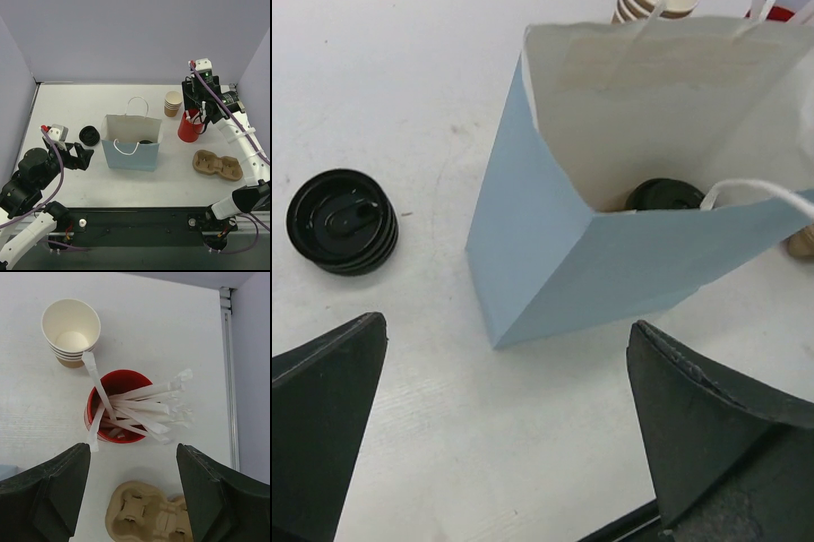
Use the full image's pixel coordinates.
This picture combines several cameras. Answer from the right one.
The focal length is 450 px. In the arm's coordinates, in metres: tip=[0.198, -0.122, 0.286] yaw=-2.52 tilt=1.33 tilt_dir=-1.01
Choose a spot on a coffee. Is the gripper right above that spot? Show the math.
Coffee: pixel (666, 195)
Spot straight below the gripper: (447, 422)
Gap right in the picture ≈ 0.166 m
Gap up in the picture ≈ 0.180 m
Picture right, in the arm's axes = (cos(yaw), sin(yaw)) = (cos(-2.52), sin(-2.52)) = (-0.813, -0.582)
Picture up, in the arm's axes = (-sin(yaw), cos(yaw)) = (0.582, -0.813)
Move = gap right · picture right + gap up · picture up = 0.166 · (-0.813, -0.582) + 0.180 · (0.582, -0.813) = (-0.030, -0.243) m
New position = tip + move = (0.198, -0.122) + (-0.030, -0.243) = (0.168, -0.365) m
Distance to move = √((-0.030)² + (-0.243)²) = 0.245 m
Lined up (within 0.02 m)? 0.245 ≥ 0.02, so no
